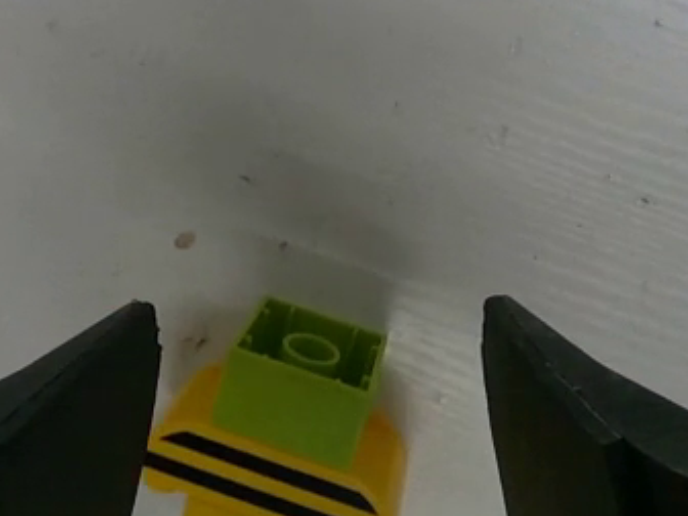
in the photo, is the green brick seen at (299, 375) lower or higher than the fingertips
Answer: lower
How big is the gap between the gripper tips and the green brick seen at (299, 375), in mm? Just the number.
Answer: 24
